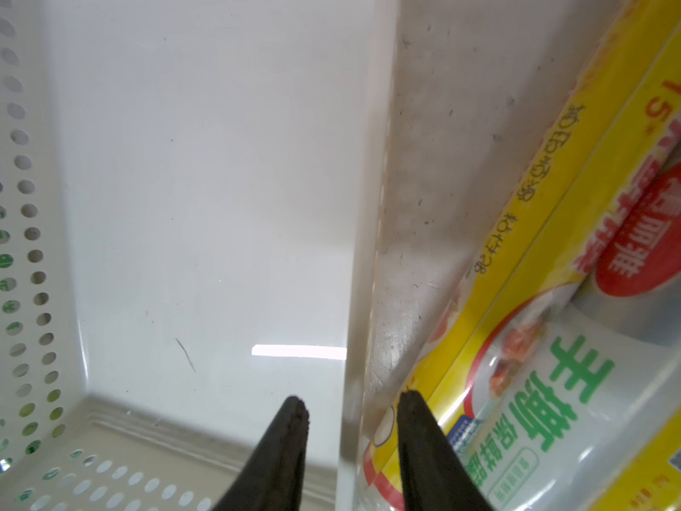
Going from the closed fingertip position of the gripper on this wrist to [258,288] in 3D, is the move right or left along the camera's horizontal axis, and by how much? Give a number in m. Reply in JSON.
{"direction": "left", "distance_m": 0.052}

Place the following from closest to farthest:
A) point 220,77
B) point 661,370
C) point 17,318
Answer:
point 661,370 < point 220,77 < point 17,318

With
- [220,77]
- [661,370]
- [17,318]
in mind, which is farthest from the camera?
[17,318]

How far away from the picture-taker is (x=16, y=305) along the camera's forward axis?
179 mm

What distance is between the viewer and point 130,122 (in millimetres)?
176

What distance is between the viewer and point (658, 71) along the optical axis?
0.092m

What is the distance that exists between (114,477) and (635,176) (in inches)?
12.82

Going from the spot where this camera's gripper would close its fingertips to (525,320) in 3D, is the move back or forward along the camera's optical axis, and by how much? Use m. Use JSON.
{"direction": "forward", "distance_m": 0.020}

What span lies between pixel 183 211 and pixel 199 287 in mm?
46

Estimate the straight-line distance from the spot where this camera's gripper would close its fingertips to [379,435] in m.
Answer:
0.062

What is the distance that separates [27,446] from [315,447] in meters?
0.187

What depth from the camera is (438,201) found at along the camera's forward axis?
0.466 feet

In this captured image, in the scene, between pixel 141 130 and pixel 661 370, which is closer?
pixel 661 370

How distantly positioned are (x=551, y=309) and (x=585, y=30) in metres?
0.110

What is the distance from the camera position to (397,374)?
165mm

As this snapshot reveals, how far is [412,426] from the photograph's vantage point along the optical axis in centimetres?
8.3

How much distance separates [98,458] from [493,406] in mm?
264

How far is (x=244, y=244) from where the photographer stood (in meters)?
0.173

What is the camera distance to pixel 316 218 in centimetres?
15.9

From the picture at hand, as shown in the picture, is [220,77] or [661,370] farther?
[220,77]

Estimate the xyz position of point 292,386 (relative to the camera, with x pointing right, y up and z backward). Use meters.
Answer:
(-0.030, -0.078, -0.183)

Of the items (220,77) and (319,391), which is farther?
(319,391)

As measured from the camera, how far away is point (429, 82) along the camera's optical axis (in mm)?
132

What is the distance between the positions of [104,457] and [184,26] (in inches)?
10.68

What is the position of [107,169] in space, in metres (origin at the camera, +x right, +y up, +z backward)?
(-0.151, 0.052, -0.187)

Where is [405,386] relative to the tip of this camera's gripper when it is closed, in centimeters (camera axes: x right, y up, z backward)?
(3.1, -1.1, -4.6)

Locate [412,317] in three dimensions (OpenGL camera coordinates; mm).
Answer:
(40, -32, -158)
